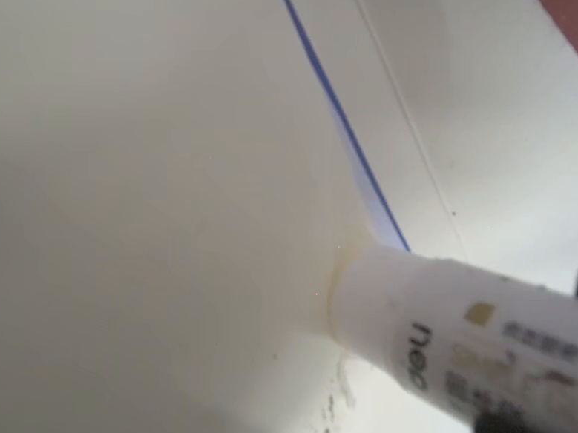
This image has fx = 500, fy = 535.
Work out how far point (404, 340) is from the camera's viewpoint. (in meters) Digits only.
0.085
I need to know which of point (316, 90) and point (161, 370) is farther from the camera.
point (316, 90)
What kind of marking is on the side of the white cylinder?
It has printed lettering, some of it dark and bold.
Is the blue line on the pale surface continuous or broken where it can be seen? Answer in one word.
Continuous
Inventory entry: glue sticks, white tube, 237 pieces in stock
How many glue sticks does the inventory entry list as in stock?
The entry lists 237 pieces in stock.
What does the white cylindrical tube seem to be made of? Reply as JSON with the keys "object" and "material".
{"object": "white cylindrical tube", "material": "plastic"}
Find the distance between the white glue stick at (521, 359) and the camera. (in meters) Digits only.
0.069
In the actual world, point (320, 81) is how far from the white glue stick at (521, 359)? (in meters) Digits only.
0.058
